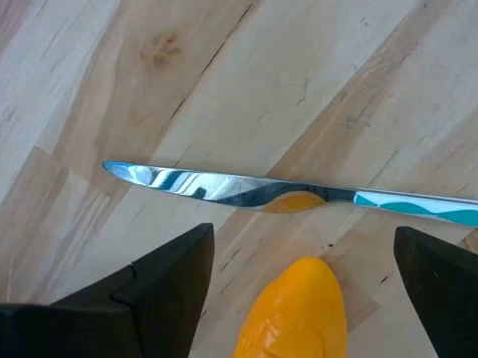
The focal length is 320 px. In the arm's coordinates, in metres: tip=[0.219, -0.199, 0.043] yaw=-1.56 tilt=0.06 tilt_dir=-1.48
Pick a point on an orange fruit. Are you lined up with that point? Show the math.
Orange fruit: pixel (293, 310)
Where the gripper would land: (293, 195)
Gap right in the picture: about -0.002 m
Gap up in the picture: about -0.034 m
Picture right, in the arm's axes = (cos(yaw), sin(yaw)) = (cos(-1.56), sin(-1.56)) = (0.011, -1.000)
Picture up, in the arm's axes = (-sin(yaw), cos(yaw)) = (1.000, 0.011)
Move = gap right * picture right + gap up * picture up = -0.002 * (0.011, -1.000) + (-0.034) * (1.000, 0.011) = (-0.034, 0.002) m
Goal = tip + move = (0.219, -0.199) + (-0.034, 0.002) = (0.185, -0.197) m
Distance to move = sqrt((-0.034)^2 + 0.002^2) = 0.034 m
Lined up (within 0.02 m)? 0.034 >= 0.02, so no
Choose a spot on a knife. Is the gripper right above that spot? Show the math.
Knife: pixel (353, 197)
Where the gripper would land: (293, 195)
Gap right in the picture: about 0.027 m
Gap up in the picture: about 0.000 m
Picture right, in the arm's axes = (cos(yaw), sin(yaw)) = (cos(-1.56), sin(-1.56)) = (0.011, -1.000)
Picture up, in the arm's axes = (-sin(yaw), cos(yaw)) = (1.000, 0.011)
Move = gap right * picture right + gap up * picture up = 0.027 * (0.011, -1.000) + 0.000 * (1.000, 0.011) = (0.000, -0.027) m
Goal = tip + move = (0.219, -0.199) + (0.000, -0.027) = (0.219, -0.226) m
Distance to move = sqrt(0.000^2 + (-0.027)^2) = 0.027 m
Lined up (within 0.02 m)? 0.027 >= 0.02, so no
